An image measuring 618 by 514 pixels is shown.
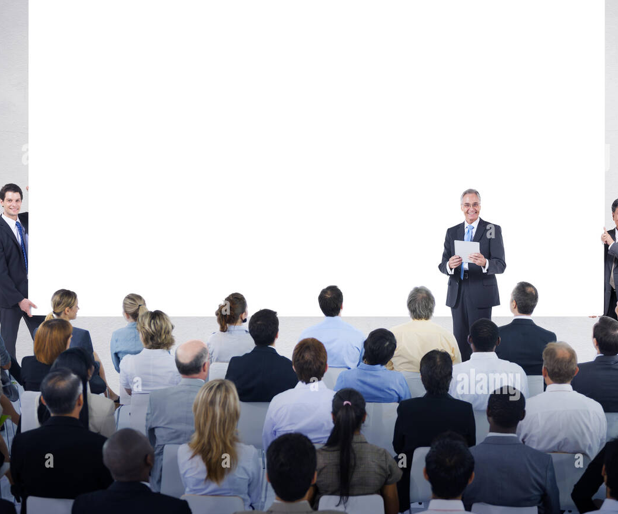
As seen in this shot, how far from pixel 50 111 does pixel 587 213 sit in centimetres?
483

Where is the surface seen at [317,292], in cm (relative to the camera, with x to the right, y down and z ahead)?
(8, 32, 653)

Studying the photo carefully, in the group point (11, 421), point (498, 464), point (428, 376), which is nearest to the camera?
point (498, 464)

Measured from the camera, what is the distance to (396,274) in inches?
255

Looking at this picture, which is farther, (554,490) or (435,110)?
(435,110)

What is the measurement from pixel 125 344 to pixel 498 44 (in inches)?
163

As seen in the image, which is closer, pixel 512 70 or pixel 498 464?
pixel 498 464

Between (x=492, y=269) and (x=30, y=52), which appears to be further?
(x=30, y=52)

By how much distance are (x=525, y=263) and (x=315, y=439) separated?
12.8 feet

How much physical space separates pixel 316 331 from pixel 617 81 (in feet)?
13.8

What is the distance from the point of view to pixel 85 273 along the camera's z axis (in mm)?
6500

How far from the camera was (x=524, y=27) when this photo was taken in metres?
6.33

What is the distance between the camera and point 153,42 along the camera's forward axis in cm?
638

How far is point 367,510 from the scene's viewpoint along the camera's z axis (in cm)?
251

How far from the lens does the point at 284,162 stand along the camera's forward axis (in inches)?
255

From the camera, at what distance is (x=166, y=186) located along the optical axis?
645 centimetres

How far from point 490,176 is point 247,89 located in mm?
2279

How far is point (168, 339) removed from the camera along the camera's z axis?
3.86 meters

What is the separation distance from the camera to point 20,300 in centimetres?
574

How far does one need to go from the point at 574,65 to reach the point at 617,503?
4.92m

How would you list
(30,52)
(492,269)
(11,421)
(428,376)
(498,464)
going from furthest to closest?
(30,52) > (492,269) > (11,421) > (428,376) > (498,464)

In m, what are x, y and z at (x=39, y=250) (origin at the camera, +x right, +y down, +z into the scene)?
(-2.41, -0.06, 6.51)

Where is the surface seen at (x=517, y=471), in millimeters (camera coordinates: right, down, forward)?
(733, 756, 2550)
